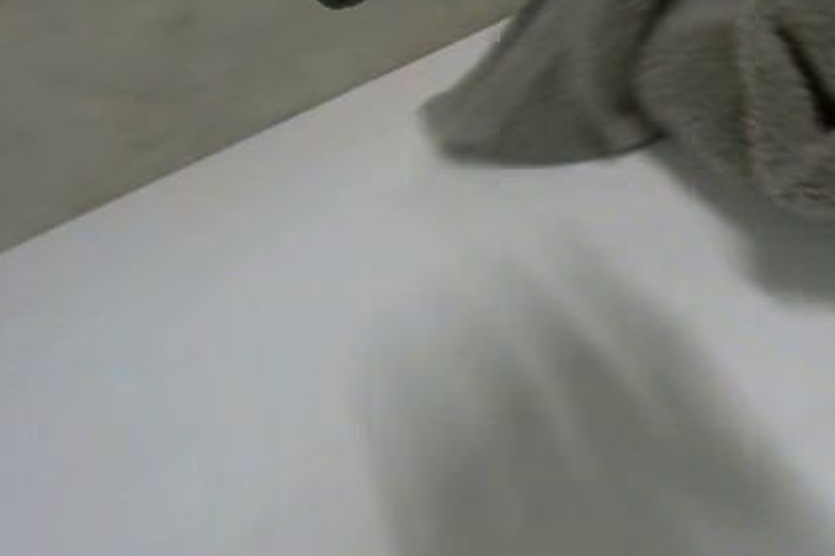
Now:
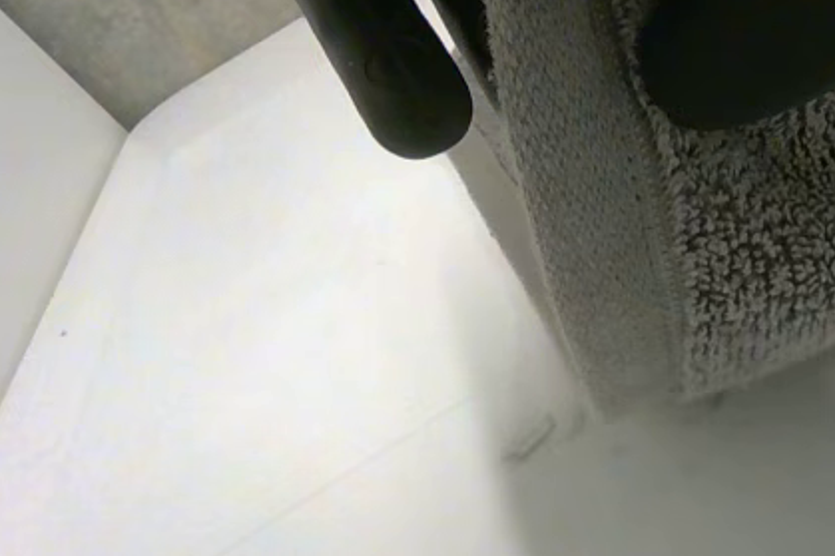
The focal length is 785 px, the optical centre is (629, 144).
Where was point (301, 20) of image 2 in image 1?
[13, 251]
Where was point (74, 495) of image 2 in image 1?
out of view
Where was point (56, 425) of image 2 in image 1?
out of view
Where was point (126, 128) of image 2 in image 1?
out of view
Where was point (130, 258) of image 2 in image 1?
out of view
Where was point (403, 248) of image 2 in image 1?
out of view
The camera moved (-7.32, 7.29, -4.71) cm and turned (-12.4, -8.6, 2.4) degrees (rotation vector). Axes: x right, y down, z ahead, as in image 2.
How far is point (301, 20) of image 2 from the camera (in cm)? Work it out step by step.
Match in image 1: (13, 251)
Lens distortion: too large to triangulate
Depth by eye ≈ 67.5 cm
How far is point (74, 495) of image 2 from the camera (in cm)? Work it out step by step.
Match in image 1: out of view, so can't triangulate
Depth by eye ≈ 29.3 cm
